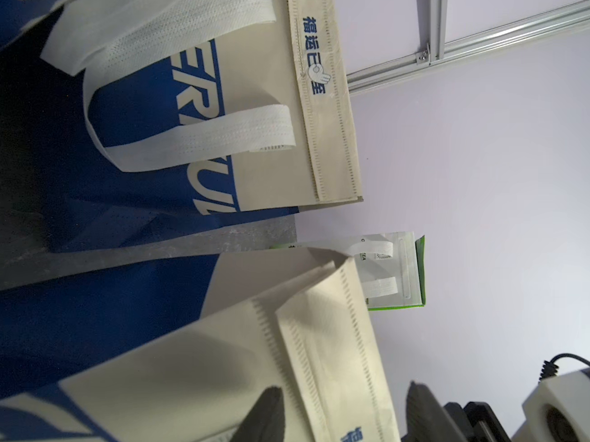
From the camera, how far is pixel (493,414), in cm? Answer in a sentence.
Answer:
Seen from the camera, pixel (493,414) lies at a depth of 15.3cm.
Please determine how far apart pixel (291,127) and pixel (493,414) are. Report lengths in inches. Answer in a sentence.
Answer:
Going straight from pixel (291,127) to pixel (493,414) covers 8.0in.
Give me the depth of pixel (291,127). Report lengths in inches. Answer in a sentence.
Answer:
The camera is separated from pixel (291,127) by 8.3in.
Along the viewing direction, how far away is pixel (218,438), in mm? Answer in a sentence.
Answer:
Along the camera's viewing axis, pixel (218,438) is 99mm out.
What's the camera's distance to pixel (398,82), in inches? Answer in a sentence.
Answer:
Pixel (398,82) has a depth from the camera of 28.7in.
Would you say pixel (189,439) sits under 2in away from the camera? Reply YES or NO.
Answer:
NO
